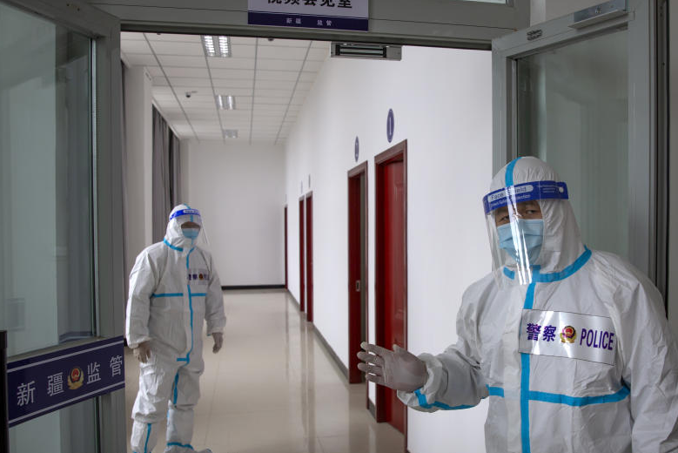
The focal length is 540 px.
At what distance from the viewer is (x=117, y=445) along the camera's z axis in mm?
1677

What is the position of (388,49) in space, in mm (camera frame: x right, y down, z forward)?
(182, -651, 1959)

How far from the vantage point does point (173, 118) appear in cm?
993

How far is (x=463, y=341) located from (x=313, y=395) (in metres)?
3.54

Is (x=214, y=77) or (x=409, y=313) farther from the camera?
(x=214, y=77)

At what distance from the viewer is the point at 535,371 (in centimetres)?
141

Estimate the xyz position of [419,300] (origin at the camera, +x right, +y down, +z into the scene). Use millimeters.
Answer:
(501, 460, 3345)

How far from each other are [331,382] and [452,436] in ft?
9.04

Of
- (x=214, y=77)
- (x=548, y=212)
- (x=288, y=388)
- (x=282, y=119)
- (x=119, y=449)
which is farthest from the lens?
(x=282, y=119)

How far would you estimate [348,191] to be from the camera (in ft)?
17.2

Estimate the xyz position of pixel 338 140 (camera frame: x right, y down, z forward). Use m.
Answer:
(-0.01, -0.94, 5.87)

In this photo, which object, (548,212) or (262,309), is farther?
(262,309)

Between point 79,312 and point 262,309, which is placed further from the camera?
point 262,309

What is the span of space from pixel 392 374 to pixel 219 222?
11.6m

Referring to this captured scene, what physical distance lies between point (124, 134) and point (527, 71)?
5852mm

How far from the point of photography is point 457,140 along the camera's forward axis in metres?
2.70

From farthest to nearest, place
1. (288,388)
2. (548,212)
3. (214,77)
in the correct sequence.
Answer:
(214,77), (288,388), (548,212)

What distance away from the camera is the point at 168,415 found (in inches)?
139

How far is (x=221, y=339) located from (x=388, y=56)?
8.84ft

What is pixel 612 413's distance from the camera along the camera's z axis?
1.32 m

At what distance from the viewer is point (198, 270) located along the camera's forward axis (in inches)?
149

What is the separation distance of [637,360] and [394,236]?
2896 millimetres

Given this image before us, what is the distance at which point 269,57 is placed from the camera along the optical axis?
20.3 feet
